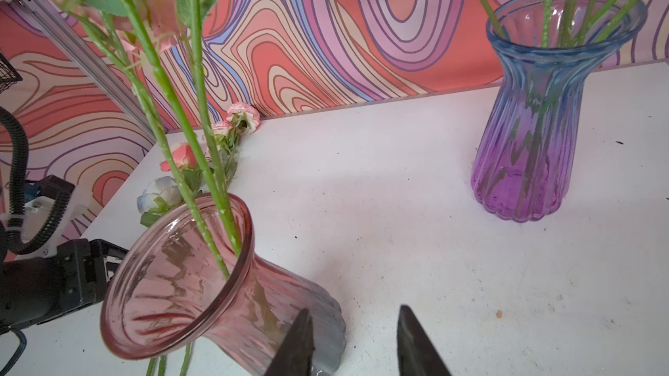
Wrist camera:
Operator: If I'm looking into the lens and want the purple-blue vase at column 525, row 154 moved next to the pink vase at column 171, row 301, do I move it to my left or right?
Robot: right
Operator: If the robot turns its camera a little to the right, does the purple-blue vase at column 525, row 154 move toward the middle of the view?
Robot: yes
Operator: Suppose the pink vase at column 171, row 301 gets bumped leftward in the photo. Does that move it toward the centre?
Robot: no
